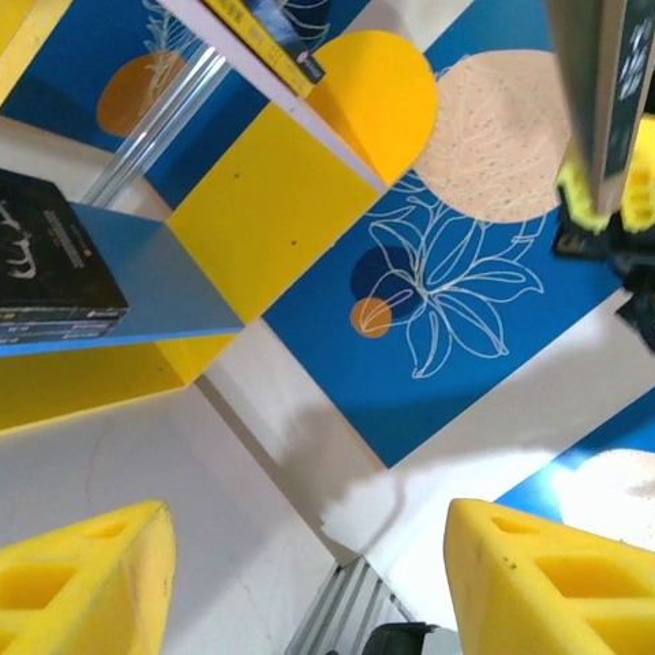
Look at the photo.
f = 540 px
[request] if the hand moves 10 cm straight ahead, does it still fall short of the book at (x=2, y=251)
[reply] Yes
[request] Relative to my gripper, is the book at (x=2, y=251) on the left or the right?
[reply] Left
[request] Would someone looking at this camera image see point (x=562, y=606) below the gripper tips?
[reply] Yes
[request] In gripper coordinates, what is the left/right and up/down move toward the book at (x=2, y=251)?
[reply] 21.8 cm to the left; 4.5 cm down
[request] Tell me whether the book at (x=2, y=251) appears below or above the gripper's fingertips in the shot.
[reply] Above
